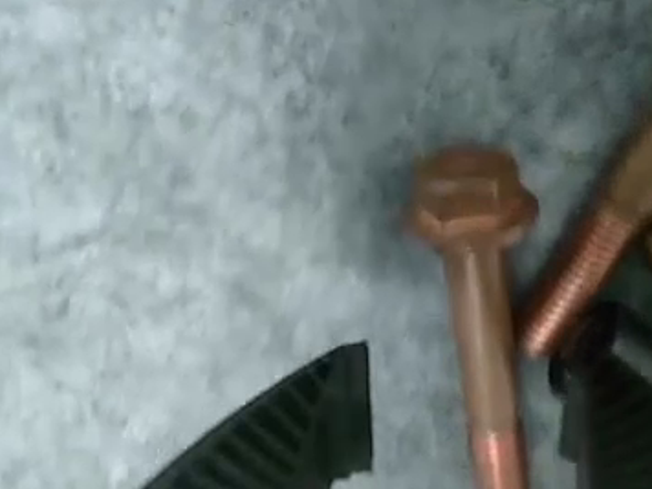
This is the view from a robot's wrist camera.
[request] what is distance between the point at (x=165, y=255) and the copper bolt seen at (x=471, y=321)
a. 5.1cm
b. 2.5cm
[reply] a. 5.1cm
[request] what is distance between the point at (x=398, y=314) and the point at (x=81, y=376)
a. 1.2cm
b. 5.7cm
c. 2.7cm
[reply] b. 5.7cm
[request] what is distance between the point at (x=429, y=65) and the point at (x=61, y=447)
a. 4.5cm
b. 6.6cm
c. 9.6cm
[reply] c. 9.6cm
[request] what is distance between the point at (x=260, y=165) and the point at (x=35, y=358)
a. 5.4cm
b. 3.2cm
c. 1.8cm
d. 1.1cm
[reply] a. 5.4cm
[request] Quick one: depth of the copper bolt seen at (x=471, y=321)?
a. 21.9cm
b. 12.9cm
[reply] b. 12.9cm
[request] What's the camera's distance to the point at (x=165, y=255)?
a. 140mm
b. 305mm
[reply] a. 140mm
